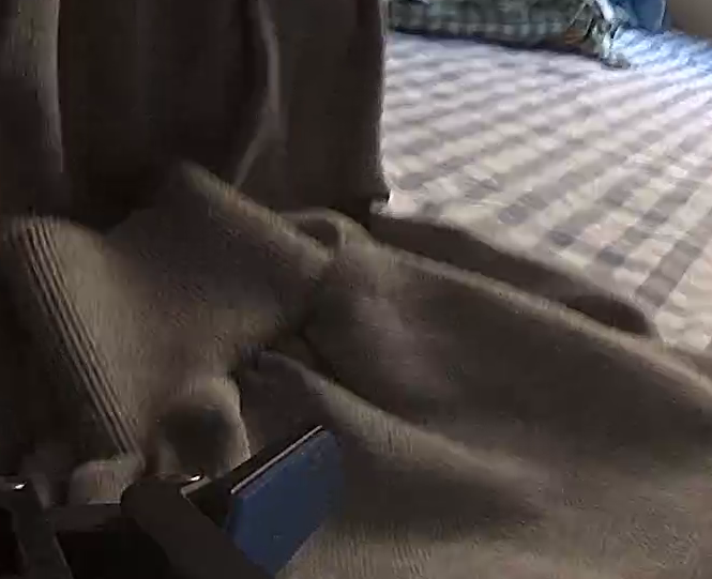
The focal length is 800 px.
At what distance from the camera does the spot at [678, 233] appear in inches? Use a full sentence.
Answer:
The z-distance from the camera to the spot at [678, 233] is 17.0 in.
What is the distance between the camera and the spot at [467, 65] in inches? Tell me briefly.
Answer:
The spot at [467, 65] is at a depth of 28.4 in.
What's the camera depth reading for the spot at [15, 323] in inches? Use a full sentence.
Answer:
The spot at [15, 323] lies at roughly 6.5 in from the camera.
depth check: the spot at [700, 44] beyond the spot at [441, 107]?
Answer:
yes
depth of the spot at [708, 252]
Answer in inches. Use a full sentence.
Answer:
In this image, the depth of the spot at [708, 252] is roughly 16.1 in.
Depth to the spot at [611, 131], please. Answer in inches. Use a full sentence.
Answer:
The photo places the spot at [611, 131] at a depth of 24.1 in.
